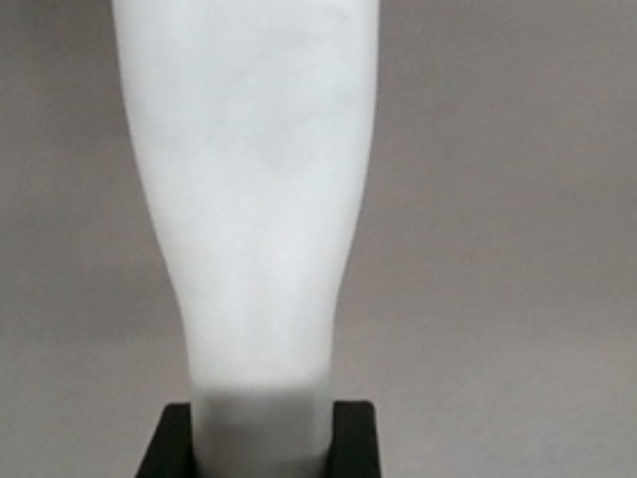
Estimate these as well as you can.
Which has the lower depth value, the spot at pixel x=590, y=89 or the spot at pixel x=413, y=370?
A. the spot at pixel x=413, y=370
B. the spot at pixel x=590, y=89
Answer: B
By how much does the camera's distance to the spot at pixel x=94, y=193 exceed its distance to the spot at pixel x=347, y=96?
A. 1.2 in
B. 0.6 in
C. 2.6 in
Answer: C
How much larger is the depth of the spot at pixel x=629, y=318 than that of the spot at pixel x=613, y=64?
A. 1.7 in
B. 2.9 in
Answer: A
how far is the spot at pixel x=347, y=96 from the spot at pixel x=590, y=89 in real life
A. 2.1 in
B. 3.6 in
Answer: B
